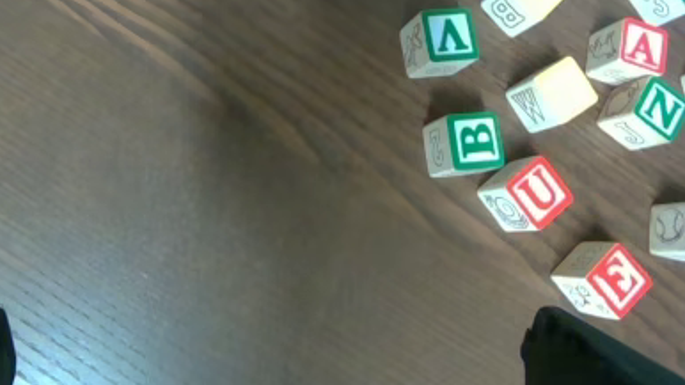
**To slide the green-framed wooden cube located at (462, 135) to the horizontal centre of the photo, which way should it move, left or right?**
Left.

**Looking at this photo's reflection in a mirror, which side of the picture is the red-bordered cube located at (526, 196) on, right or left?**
Left.

